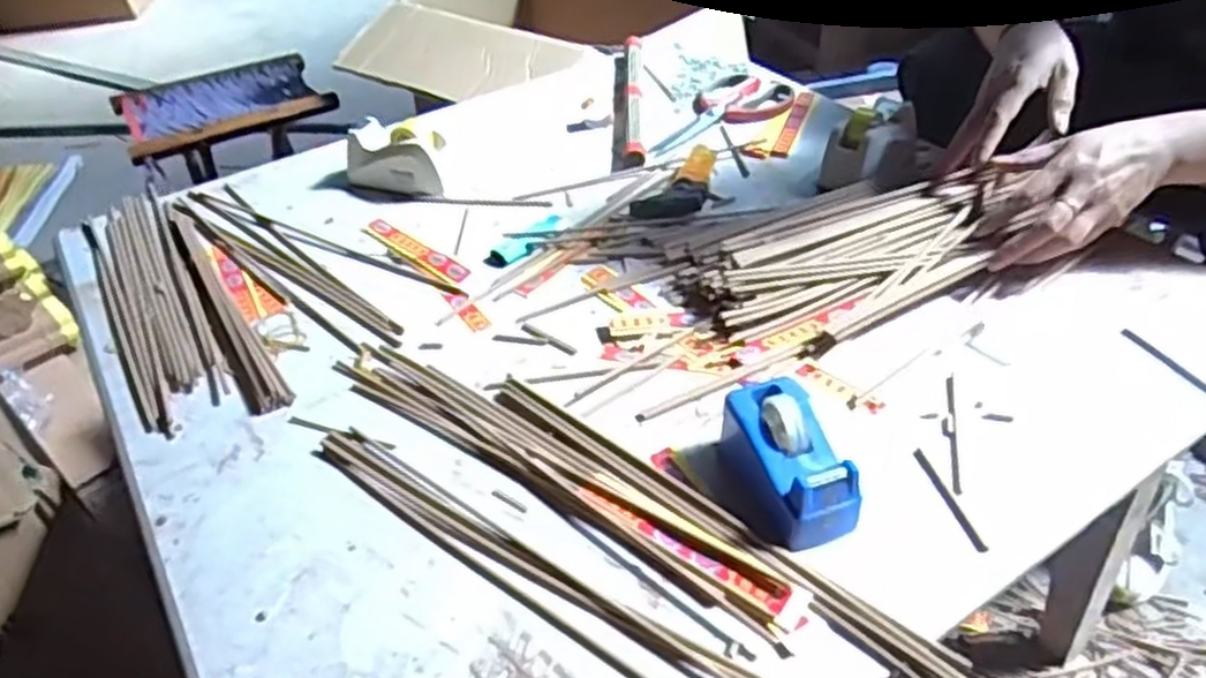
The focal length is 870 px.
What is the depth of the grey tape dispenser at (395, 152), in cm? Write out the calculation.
Opposite edges: (346, 145), (445, 145)
Physical span ≈ 10.0 cm
Apparent span = 445 − 346 = 99 px
Distance from the camera = focal length × physical span ÷ apparent span = 870 × 10.0 ÷ 99 = 87.9 cm
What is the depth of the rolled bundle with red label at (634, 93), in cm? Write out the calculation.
Opposite edges: (635, 36), (634, 166)
Physical span ≈ 15.0 cm
Apparent span = √((635 − 634)² + (166 − 36)²) = 130 px
Distance from the camera = focal length × physical span ÷ apparent span = 870 × 15.0 ÷ 130 = 100.4 cm
